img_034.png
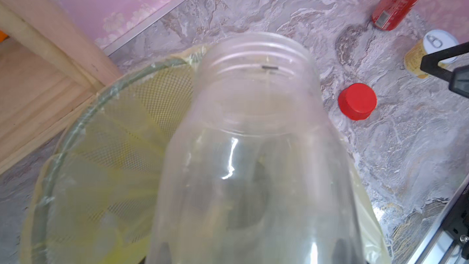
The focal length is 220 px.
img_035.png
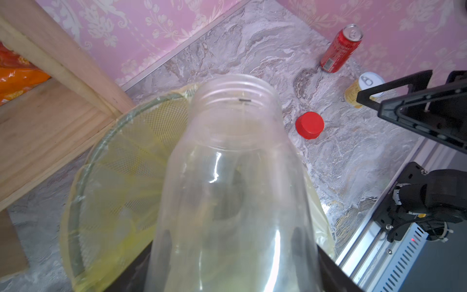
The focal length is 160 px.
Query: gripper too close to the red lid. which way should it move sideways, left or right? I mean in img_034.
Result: left
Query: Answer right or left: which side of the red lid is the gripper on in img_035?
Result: left
